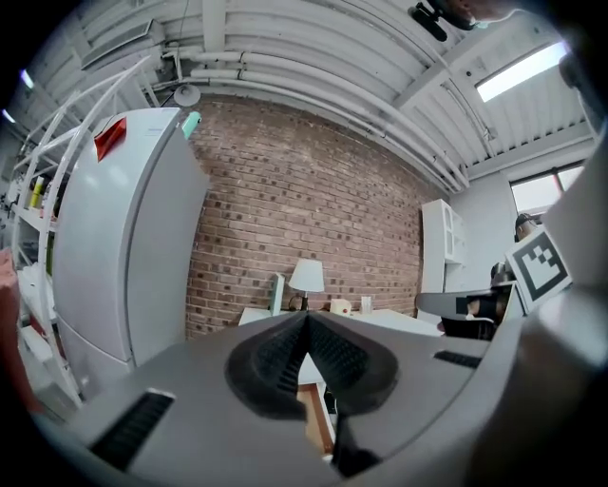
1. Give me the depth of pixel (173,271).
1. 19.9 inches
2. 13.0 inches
1
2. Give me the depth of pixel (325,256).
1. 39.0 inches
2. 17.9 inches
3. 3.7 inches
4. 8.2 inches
1
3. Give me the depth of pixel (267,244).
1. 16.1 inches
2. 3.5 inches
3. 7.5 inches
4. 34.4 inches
4
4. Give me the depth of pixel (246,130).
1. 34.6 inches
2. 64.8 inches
1
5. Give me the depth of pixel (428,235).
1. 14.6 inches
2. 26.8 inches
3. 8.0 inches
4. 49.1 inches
4
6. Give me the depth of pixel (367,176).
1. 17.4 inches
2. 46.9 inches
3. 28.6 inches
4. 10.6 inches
2
